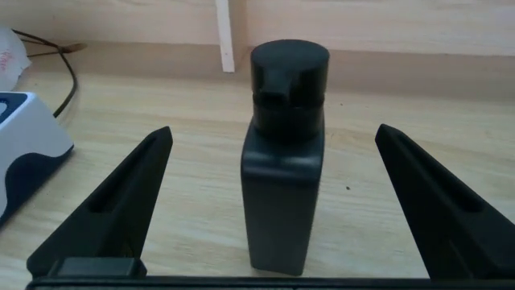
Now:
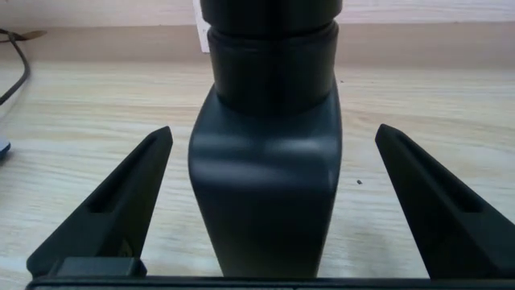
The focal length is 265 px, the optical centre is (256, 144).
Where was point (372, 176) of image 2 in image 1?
[358, 184]
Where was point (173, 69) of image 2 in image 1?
[199, 86]
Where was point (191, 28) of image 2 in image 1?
[214, 48]
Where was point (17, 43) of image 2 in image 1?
[64, 55]
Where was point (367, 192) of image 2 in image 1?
[353, 196]
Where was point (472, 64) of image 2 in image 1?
[453, 94]
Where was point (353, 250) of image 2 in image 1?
[338, 237]
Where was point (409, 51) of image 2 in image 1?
[401, 79]
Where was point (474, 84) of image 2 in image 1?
[451, 112]
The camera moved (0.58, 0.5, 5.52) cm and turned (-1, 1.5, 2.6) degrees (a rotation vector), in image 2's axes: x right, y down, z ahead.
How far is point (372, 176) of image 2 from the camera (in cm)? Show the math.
In image 1: (358, 184)
Lens distortion: small
Corrected for the turn = (358, 184) rotated by (1, -1.5, -2.6) degrees = (351, 174)
Disparity in x = 351 - 372 = -21 px
Pixels from centre = 351 - 256 = 95 px
Depth = (focal length * move right - pixels from centre * move ahead) / disparity = (265 * 0.58 - 95 * 5.52) / (-21) = (153.7 - 524.4) / (-21) = -370.7 / (-21) = 17.7 cm
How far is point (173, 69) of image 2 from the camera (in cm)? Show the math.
In image 1: (199, 86)
Lens distortion: small
Corrected for the turn = (199, 86) rotated by (1, -1.5, -2.6) degrees = (189, 84)
Disparity in x = 189 - 173 = 16 px
Pixels from centre = 189 - 256 = -67 px
Depth = (focal length * move right - pixels from centre * move ahead) / disparity = (265 * 0.58 - (-67) * 5.52) / 16 = (153.7 - (-369.84)) / 16 = 523.54 / 16 = 32.7 cm
